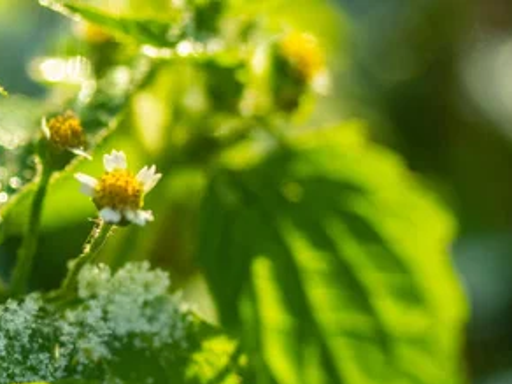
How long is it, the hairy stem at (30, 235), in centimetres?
1.1

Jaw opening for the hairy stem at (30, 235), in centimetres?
0.1

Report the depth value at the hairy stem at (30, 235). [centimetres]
13.1

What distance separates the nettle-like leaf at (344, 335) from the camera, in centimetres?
16.0

